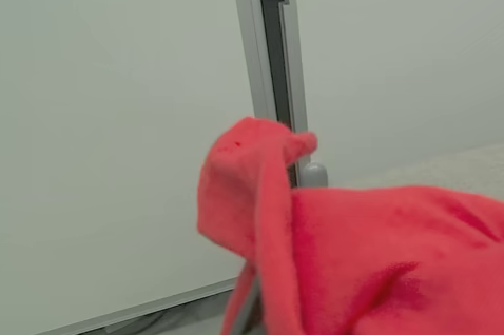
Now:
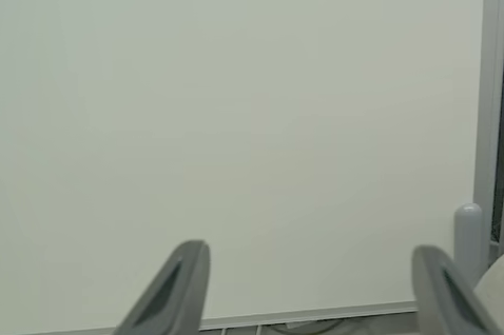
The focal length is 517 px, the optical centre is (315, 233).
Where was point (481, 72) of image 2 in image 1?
[245, 46]
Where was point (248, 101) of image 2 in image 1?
out of view
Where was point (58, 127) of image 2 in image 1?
out of view
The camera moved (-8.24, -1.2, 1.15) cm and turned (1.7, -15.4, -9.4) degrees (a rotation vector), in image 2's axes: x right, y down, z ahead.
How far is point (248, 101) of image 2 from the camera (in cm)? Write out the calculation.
In image 1: out of view, so can't triangulate
Estimated depth ≈ 66.2 cm
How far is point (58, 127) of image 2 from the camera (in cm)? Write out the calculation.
In image 1: out of view, so can't triangulate
Estimated depth ≈ 67.4 cm
